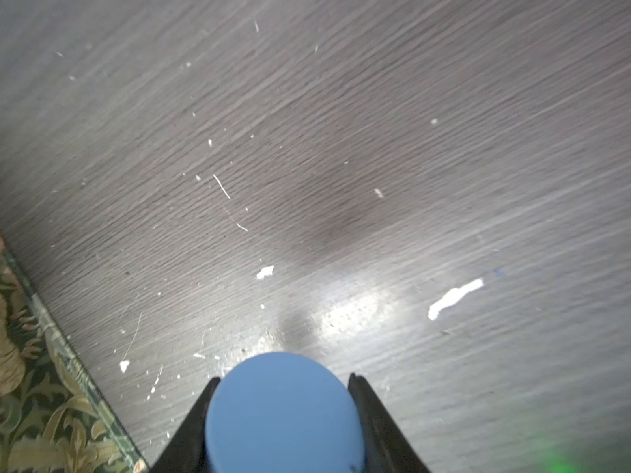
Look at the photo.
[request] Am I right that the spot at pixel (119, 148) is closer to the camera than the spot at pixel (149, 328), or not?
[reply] Yes.
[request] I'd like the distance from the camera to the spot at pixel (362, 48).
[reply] 140 mm.
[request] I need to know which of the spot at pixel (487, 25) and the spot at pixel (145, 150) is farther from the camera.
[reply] The spot at pixel (145, 150).
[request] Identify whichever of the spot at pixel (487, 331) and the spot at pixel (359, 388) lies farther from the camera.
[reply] The spot at pixel (487, 331).
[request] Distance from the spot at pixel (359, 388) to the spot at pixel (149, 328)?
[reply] 171 mm.
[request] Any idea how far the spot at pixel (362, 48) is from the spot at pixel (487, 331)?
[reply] 163 mm.
